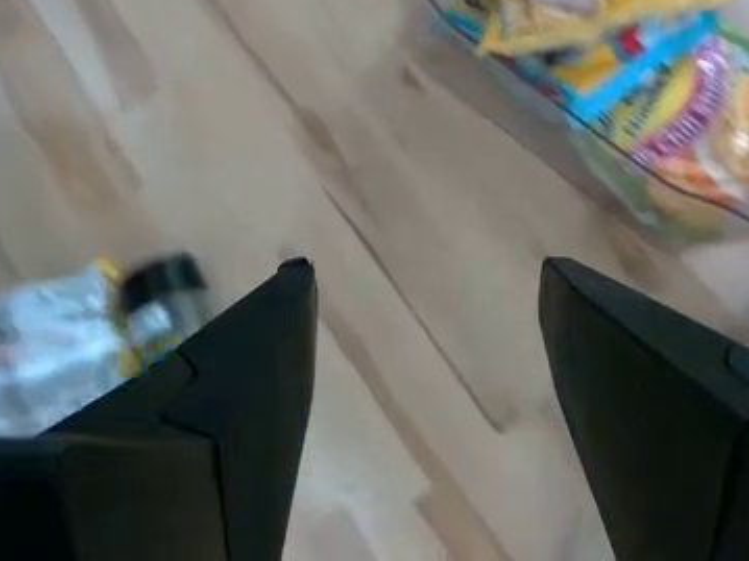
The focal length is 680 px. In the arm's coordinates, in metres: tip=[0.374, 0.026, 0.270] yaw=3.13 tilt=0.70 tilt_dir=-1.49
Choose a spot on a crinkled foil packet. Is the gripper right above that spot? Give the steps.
Crinkled foil packet: pixel (17, 349)
Spot straight below the gripper: (439, 383)
Offset right in the image ~ -0.210 m
Offset up in the image ~ 0.014 m
Image right, in the arm's axes = (cos(yaw), sin(yaw)) = (cos(3.13), sin(3.13)) = (-1.000, 0.012)
Image up, in the arm's axes = (-sin(yaw), cos(yaw)) = (-0.012, -1.000)
Move = offset right * image right + offset up * image up = -0.210 * (-1.000, 0.012) + 0.014 * (-0.012, -1.000) = (0.210, -0.017) m
New position = tip + move = (0.374, 0.026) + (0.210, -0.017) = (0.584, 0.009) m
Distance to move = sqrt(0.210**2 + (-0.017)**2) = 0.211 m
Lined up (within 0.02 m)? 0.211 >= 0.02, so no
